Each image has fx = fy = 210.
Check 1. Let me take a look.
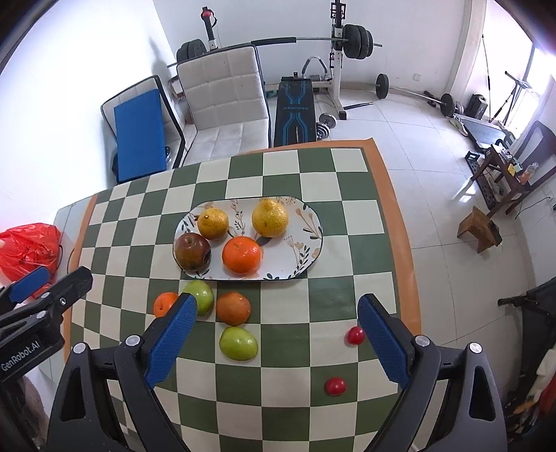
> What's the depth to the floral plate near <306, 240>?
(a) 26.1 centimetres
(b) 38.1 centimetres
(b)
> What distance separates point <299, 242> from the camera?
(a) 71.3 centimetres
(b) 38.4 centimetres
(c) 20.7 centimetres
(b)
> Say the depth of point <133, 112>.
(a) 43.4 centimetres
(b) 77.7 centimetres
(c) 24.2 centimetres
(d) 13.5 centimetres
(b)
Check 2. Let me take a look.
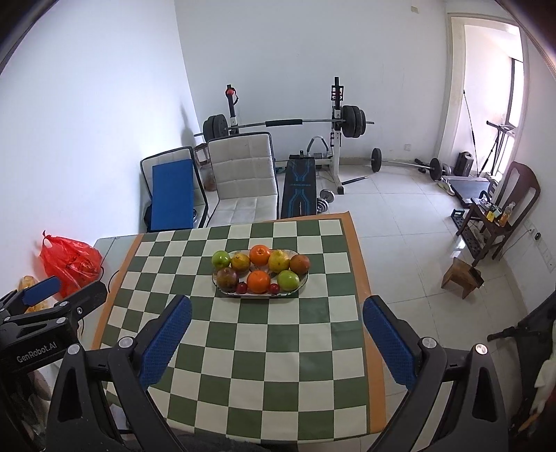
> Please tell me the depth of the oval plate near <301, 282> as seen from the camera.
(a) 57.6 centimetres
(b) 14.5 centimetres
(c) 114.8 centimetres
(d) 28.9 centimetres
(a)
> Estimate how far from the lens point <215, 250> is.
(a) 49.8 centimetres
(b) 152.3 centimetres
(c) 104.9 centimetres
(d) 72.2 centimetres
(d)
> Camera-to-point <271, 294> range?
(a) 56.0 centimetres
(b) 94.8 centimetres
(a)
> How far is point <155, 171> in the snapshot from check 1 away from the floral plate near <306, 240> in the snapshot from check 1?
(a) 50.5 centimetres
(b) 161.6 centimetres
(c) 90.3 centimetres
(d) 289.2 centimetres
(c)
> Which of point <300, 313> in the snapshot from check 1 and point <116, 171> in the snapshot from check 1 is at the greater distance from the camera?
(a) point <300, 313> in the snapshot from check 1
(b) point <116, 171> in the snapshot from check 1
(b)
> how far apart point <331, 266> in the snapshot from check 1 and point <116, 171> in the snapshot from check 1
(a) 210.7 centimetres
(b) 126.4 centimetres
(b)
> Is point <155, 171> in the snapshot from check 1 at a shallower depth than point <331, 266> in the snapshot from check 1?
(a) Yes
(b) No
(b)
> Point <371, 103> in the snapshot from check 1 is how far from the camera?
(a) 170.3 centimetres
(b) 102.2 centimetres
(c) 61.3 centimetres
(a)
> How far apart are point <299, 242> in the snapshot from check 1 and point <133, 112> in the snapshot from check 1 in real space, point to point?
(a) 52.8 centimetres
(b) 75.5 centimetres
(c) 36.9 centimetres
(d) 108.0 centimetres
(d)
